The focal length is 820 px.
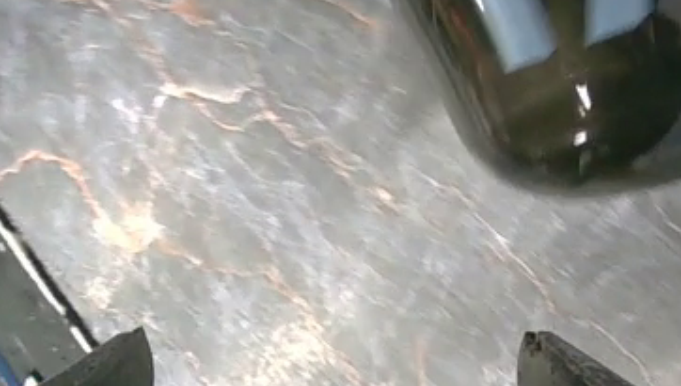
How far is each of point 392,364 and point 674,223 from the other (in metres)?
0.089

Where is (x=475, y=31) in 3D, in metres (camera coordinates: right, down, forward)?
(0.019, -0.022, 0.116)

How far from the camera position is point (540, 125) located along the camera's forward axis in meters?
0.116

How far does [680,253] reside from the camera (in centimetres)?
17.4

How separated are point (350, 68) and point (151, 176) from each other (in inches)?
3.60

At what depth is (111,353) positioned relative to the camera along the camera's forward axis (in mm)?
127

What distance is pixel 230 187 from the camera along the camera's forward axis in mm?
252

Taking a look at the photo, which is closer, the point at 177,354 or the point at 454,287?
the point at 454,287

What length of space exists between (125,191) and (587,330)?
0.547 feet

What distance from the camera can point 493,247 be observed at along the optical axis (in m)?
0.201

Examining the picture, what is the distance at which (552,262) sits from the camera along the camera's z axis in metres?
0.193

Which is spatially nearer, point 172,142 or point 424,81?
point 424,81

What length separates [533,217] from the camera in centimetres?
19.4

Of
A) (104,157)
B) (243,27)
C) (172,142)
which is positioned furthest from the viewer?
(104,157)

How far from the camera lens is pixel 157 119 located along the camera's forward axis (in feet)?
0.877

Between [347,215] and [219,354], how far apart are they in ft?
0.255

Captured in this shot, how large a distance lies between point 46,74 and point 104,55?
0.118 feet

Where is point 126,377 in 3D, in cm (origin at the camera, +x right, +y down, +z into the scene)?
(-3.4, 2.9, 12.8)

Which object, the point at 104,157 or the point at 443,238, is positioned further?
the point at 104,157

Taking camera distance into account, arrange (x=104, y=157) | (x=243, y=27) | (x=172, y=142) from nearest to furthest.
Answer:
(x=243, y=27), (x=172, y=142), (x=104, y=157)

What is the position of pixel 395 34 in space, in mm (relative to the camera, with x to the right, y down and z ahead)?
(14, -39, 207)

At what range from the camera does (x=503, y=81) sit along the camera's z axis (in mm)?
116
